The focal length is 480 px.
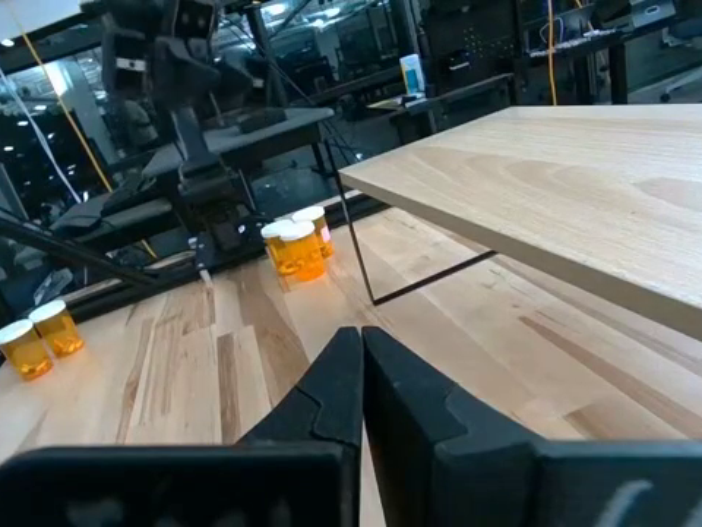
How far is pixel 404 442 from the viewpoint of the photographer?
2.78 inches

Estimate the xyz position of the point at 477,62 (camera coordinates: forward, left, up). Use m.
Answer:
(2.403, -0.629, 1.007)

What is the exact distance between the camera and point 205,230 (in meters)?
0.797

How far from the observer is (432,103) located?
245.5 centimetres

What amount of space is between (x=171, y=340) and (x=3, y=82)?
3.798 m

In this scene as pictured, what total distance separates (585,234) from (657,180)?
0.190 ft

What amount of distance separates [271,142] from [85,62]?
3.146 m

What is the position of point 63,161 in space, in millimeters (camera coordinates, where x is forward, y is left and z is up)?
(3423, 2175, 769)

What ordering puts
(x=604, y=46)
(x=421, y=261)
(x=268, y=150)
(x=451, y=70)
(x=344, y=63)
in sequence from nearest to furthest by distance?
(x=421, y=261) < (x=268, y=150) < (x=451, y=70) < (x=604, y=46) < (x=344, y=63)

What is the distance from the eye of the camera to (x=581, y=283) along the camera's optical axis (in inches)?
7.22

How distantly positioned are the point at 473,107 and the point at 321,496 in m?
2.704

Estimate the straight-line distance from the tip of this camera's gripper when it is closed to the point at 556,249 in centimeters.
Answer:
11.7

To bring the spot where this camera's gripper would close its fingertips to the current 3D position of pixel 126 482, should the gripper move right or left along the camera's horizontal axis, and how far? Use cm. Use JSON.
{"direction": "left", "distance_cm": 2.0}

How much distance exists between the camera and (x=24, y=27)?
3227mm

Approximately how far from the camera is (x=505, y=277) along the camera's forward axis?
1.584ft

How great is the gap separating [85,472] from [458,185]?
0.951 feet

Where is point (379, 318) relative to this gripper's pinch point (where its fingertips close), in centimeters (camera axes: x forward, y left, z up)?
(36.8, -2.4, -3.7)

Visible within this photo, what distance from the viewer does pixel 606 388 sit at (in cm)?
31.8

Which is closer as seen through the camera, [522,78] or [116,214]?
[116,214]

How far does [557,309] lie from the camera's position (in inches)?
16.19

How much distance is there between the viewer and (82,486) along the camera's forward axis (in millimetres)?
33

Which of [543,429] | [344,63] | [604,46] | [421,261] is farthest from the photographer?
[344,63]

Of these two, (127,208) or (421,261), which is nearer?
(421,261)

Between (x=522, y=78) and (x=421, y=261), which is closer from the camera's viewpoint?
(x=421, y=261)

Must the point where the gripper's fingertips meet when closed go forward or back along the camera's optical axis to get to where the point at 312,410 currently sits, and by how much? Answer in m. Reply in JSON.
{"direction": "back", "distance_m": 0.044}

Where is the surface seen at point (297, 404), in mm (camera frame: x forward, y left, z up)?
(67, 8, -20)

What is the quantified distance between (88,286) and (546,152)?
753 millimetres
